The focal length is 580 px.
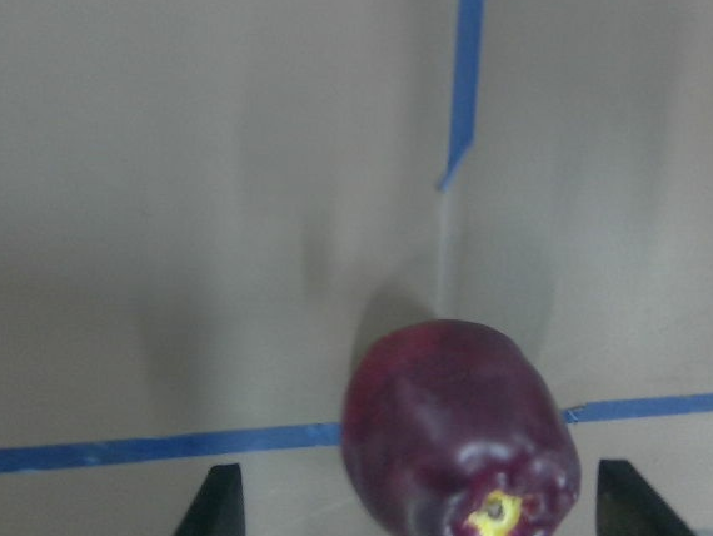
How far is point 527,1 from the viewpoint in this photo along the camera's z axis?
7.80 inches

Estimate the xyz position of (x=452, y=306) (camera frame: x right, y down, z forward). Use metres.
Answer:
(0.036, 0.014, 0.219)

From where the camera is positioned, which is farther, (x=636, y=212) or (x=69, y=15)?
(x=636, y=212)

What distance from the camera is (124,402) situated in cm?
20.4

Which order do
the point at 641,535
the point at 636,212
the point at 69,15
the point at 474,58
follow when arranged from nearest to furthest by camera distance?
1. the point at 641,535
2. the point at 69,15
3. the point at 474,58
4. the point at 636,212

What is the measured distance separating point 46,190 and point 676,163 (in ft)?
0.740

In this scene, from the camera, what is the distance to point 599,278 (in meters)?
0.229

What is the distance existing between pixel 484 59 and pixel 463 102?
1.6 centimetres

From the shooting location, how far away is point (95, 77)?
0.178 m

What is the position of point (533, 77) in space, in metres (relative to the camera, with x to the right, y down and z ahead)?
(0.063, -0.068, 0.205)

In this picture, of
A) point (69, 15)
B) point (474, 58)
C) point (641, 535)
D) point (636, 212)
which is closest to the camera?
point (641, 535)

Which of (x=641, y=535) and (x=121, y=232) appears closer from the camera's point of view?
(x=641, y=535)

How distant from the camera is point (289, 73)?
0.189 meters

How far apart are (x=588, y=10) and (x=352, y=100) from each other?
9.1 cm

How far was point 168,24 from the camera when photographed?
0.585 ft

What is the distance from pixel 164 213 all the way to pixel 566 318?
156mm

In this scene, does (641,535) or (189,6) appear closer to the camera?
(641,535)

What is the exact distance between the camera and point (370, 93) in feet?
0.642

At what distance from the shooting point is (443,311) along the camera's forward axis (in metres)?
0.218

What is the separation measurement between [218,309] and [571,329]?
5.42 inches

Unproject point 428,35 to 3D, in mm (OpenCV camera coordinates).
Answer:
(24, -78, 195)

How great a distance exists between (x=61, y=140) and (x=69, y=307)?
5.4cm

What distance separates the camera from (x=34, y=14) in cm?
17.1
